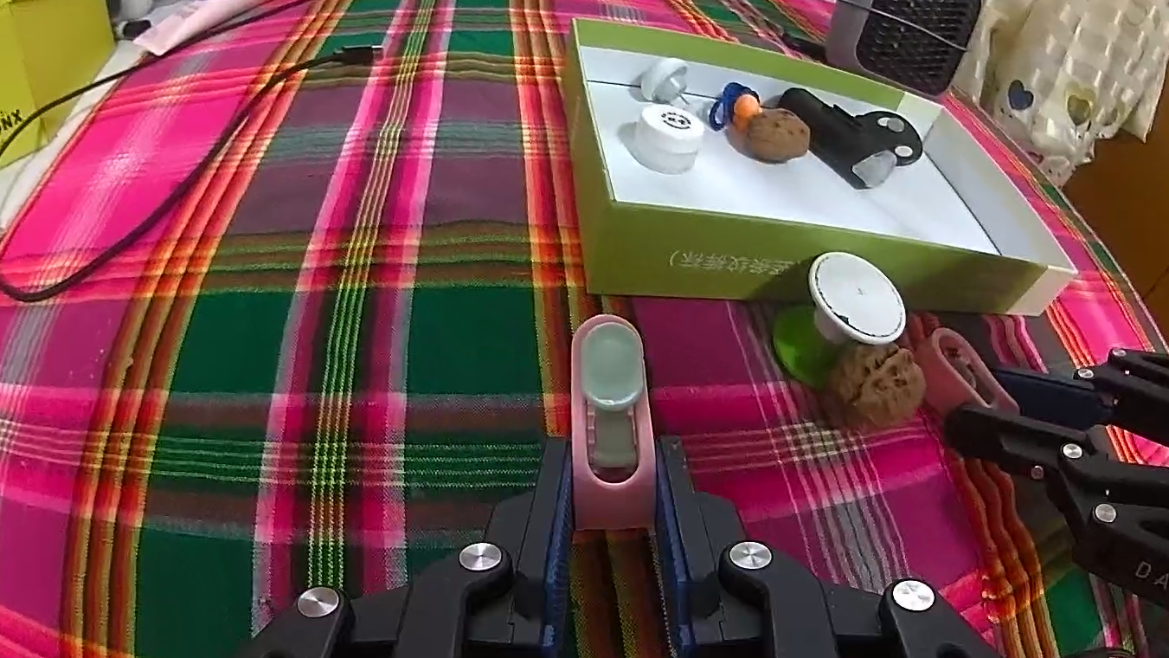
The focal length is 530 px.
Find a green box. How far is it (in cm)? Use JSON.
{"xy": [677, 239], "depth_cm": 14.7}
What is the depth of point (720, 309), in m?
0.172
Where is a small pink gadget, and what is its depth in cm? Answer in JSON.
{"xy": [613, 438], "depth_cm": 11.4}
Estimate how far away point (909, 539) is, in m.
0.131
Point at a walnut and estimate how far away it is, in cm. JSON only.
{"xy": [878, 383], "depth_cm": 13.3}
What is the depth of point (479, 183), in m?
0.188
